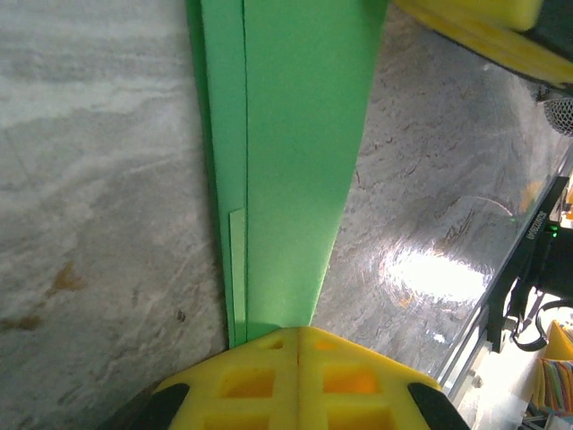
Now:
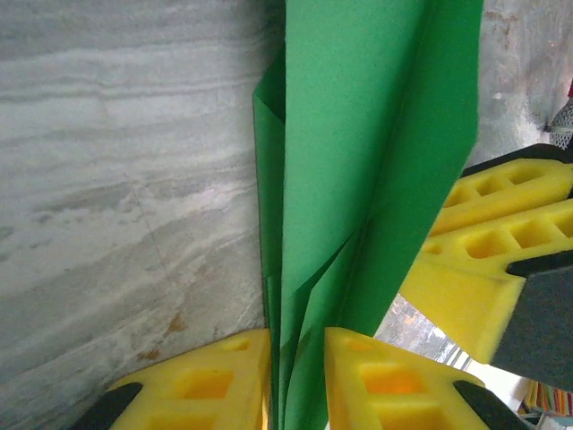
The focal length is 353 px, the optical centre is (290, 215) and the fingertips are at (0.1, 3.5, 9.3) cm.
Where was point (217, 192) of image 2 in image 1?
[116, 87]
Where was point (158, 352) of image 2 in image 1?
[39, 320]
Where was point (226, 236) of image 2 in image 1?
[139, 156]
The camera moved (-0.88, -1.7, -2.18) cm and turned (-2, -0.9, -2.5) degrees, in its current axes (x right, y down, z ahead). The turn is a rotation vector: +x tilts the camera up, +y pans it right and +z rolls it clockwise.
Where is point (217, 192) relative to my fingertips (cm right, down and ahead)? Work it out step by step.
Match in image 1: (116, 87)
Lens distortion: small
Without the rotation = (116, 87) rotated by (2, 0.9, 2.5) degrees = (127, 66)
Parallax in y = 66 - 192 = -126 px
Pixels from centre = 66 - 215 = -149 px
Depth = (focal length × move down - pixels from centre × move ahead) / parallax = (353 × (-1.7) - (-149) × (-2.18)) / (-126) = (-600.1 - 324.82) / (-126) = -924.92 / (-126) = 7.3 cm
Right of the camera = (x - centre x) × depth / focal length = (217 - 290) × 7.3 / 353 = -1.5 cm
Down from the camera = (y - centre y) × depth / focal length = (192 - 215) × 7.3 / 353 = -0.5 cm
Offset = (right, down, depth) - fingertips = (-1.5, -0.5, 7.3) - (0.1, 3.5, 9.3) = (-1.6, -4.0, -2.0) cm
Between the fingers? no
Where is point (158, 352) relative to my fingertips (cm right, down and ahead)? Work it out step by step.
Match in image 1: (39, 320)
Lens distortion: small
Without the rotation = (39, 320) rotated by (2, 0.9, 2.5) degrees = (46, 295)
Parallax in x = 46 - 158 = -112 px
Pixels from centre = 46 - 290 = -244 px
Depth = (focal length × move right - pixels from centre × move ahead) / parallax = (353 × (-0.88) - (-244) × (-2.18)) / (-112) = (-310.64 - 531.92) / (-112) = -842.56 / (-112) = 7.5 cm
Right of the camera = (x - centre x) × depth / focal length = (158 - 290) × 7.5 / 353 = -2.8 cm
Down from the camera = (y - centre y) × depth / focal length = (352 - 215) × 7.5 / 353 = 2.9 cm
Offset = (right, down, depth) - fingertips = (-2.8, 2.9, 7.5) - (0.1, 3.5, 9.3) = (-2.9, -0.6, -1.8) cm
Between the fingers? maybe
